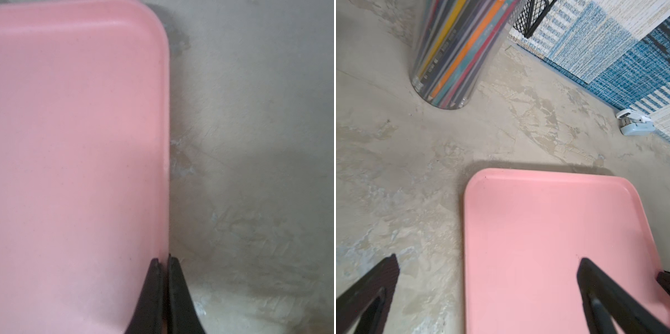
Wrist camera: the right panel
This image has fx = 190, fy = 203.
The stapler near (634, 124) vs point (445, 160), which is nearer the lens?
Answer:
Point (445, 160) is nearer.
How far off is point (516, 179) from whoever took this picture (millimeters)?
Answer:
It's 248 mm away.
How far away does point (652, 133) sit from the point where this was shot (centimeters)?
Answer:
Roughly 52.5 cm.
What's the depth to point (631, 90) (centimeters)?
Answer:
Close to 46.7 cm.
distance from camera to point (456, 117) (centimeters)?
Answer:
Approximately 23.3 cm.
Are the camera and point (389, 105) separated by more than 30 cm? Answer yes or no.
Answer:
no
